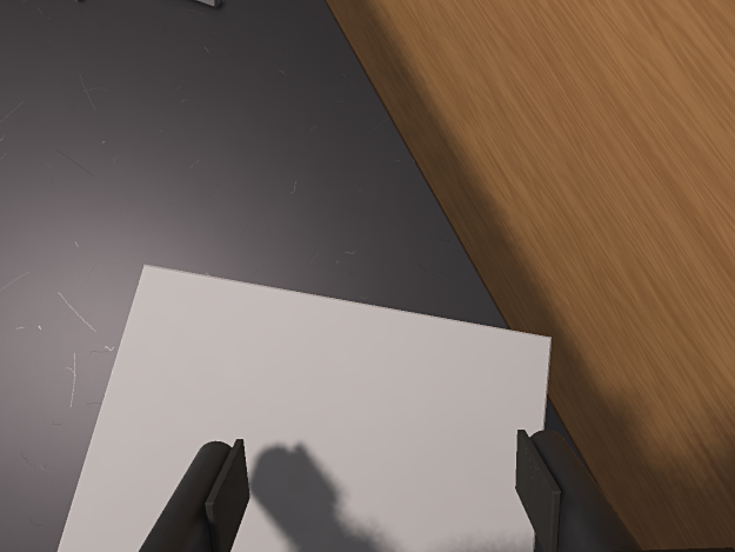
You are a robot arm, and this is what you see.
Measured in 3D, the distance from the surface at x=315, y=7 to the surface at x=79, y=486 is 25.3 cm.
In this photo, of the surface at x=508, y=434 and the surface at x=643, y=330, the one closer to the camera is the surface at x=508, y=434.
The distance between the lens and the surface at x=79, y=486 is 15.3 cm.
The photo places the box located at x=314, y=424 at a depth of 15.9 cm.
The range from the camera to the surface at x=413, y=366 is 16.5 cm.
Measured in 3D, the distance from the surface at x=508, y=434 to the box located at x=314, y=424 is 6.5 cm.
distance from the surface at x=643, y=330 to the surface at x=413, y=366 is roughly 28.8 cm
The surface at x=411, y=479 has a depth from the camera of 15.6 cm.
